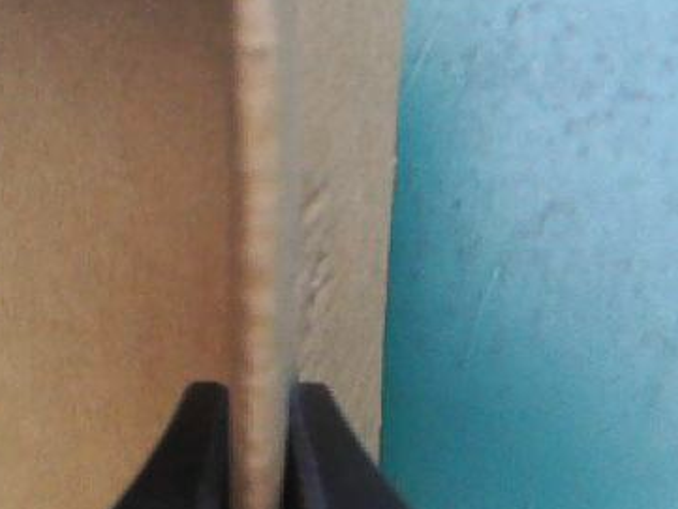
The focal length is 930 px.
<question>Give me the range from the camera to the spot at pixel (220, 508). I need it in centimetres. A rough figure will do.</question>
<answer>9 centimetres.</answer>
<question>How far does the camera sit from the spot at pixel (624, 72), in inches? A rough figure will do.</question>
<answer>It's about 9 inches away.</answer>
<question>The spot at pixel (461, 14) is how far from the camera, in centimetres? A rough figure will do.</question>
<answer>Roughly 23 centimetres from the viewpoint.</answer>
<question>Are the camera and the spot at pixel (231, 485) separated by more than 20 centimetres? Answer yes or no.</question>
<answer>no</answer>
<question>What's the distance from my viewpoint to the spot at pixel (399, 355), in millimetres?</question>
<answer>I'd say 230 millimetres.</answer>
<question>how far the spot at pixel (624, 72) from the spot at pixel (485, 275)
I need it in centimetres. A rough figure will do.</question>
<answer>Straight line: 6 centimetres.</answer>
